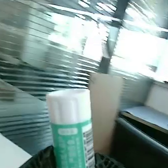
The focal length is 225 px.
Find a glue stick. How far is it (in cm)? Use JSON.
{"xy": [73, 163], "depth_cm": 12.0}
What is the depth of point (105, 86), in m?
1.22
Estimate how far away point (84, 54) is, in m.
1.08
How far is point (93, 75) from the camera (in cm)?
109.1
